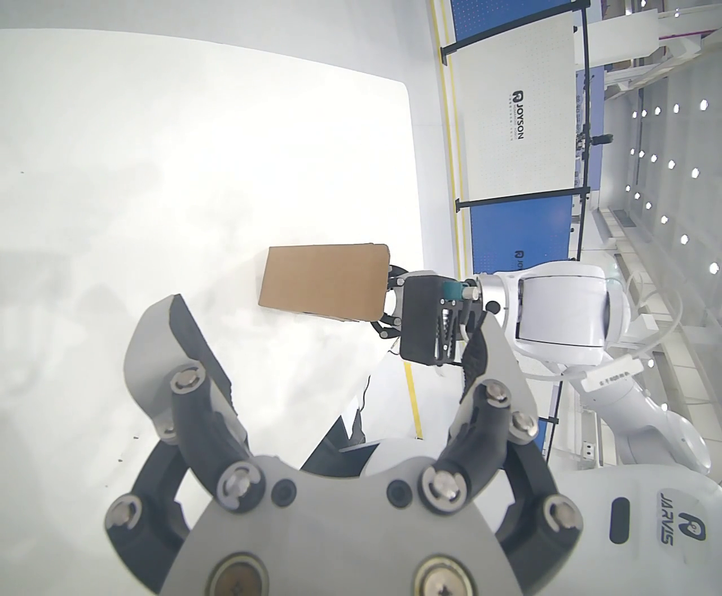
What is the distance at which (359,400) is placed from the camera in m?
1.67

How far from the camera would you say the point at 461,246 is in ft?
10.51

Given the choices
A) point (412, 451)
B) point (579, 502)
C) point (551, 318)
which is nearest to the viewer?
point (551, 318)

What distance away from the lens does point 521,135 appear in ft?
7.81

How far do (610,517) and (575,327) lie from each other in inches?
12.30

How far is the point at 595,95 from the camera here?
308.1 cm

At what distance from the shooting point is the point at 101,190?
0.21 m

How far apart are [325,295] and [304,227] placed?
16.1 centimetres

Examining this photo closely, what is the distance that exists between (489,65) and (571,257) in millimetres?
1979

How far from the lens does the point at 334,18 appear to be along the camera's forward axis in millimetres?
1282

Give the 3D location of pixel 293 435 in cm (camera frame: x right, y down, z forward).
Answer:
(-8.6, 21.8, 44.2)

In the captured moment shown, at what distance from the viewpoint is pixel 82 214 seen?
204 mm

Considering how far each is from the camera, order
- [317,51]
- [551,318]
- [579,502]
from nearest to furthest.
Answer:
[551,318]
[579,502]
[317,51]

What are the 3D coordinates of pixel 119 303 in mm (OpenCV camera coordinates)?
(-201, 0, 233)

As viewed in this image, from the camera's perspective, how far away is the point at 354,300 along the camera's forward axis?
0.907ft

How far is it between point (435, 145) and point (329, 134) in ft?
8.26

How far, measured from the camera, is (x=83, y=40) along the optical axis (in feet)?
0.60

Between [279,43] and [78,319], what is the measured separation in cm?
137.6

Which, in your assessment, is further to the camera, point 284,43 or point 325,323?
point 284,43

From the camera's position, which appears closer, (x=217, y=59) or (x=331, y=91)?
(x=217, y=59)

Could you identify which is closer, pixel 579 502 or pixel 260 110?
pixel 260 110

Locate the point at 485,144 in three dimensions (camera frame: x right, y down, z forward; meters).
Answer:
(1.388, -1.574, 2.596)

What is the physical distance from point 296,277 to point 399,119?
530 millimetres
